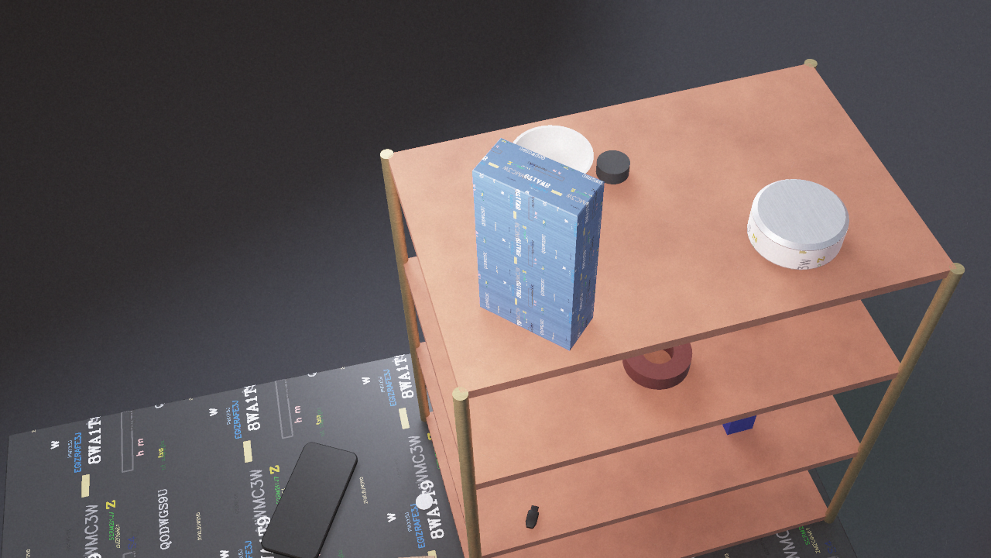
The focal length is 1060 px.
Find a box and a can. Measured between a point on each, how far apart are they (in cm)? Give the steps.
Box: pixel (536, 241), depth ~ 80.9 cm
Can: pixel (797, 224), depth ~ 93.0 cm
Offset across the image ~ 23.5 cm
Depth offset = 93.0 - 80.9 = 12.1 cm
Distance = sqrt(offset across the image**2 + depth offset**2) = sqrt(23.5**2 + 12.1**2) = 26.4 cm
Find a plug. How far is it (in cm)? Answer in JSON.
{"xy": [532, 517], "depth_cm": 115.4}
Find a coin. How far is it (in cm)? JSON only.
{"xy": [423, 501], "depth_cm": 136.4}
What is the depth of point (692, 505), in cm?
134.3
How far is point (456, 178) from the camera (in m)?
1.02
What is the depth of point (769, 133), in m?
1.05
